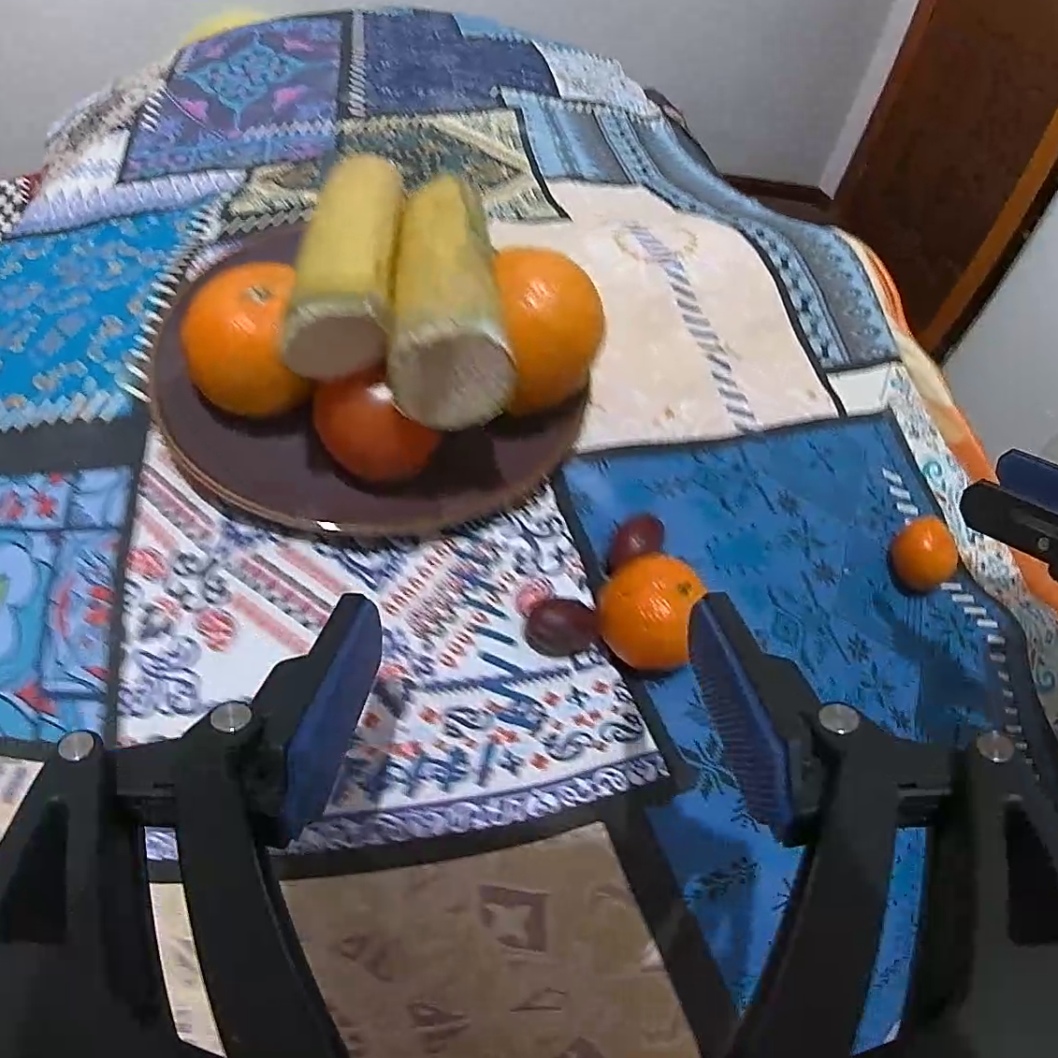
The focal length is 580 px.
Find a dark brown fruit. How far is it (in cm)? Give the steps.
Location: (559, 627)
Edge pixels: (525, 627), (597, 627)
Size in pixels = 597 - 525 = 72 px
True size: about 2.3 cm
Depth = focal length * true size / size in pixels = 580 * 2.3 / 72 = 18.5 cm
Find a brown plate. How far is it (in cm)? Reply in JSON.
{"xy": [273, 471], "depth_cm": 19.5}
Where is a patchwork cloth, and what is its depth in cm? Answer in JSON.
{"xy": [741, 398], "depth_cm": 27.6}
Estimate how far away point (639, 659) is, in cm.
17.1
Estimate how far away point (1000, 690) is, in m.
0.191
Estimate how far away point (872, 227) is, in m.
1.775
